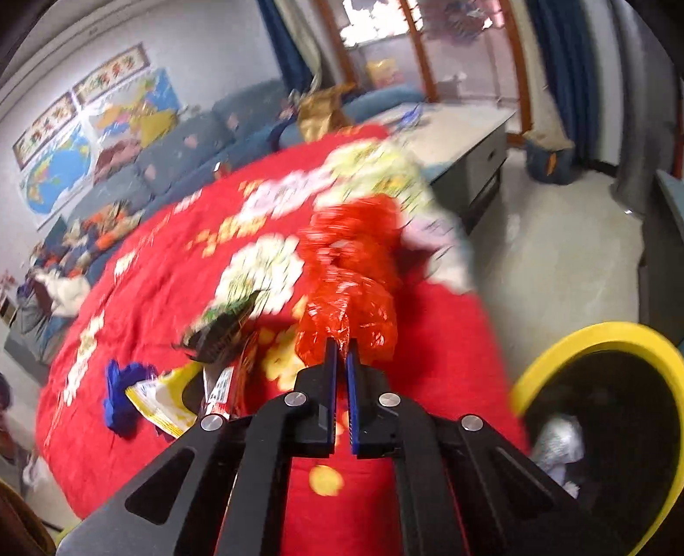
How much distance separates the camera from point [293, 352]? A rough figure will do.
Approx. 178 millimeters.
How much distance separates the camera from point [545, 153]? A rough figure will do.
Approx. 982 millimeters.
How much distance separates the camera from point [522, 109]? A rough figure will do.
Approx. 1288 millimeters.
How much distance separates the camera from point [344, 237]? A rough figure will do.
Approx. 161 millimeters.
